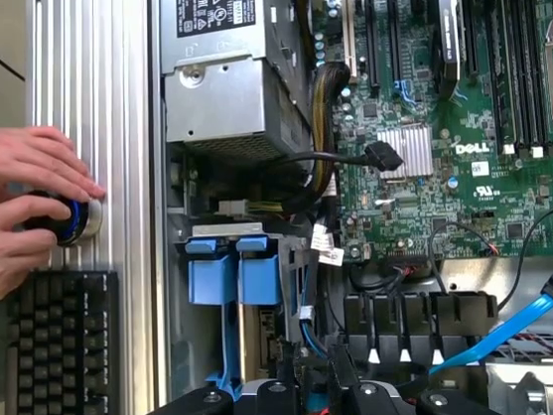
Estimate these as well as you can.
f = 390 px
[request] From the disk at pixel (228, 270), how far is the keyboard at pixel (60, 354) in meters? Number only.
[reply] 0.277
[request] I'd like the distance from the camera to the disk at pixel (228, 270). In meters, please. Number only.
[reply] 0.240
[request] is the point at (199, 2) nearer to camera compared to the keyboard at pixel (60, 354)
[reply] Yep.
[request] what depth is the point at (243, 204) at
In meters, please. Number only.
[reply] 0.290
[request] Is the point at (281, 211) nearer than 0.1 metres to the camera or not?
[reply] Nope.
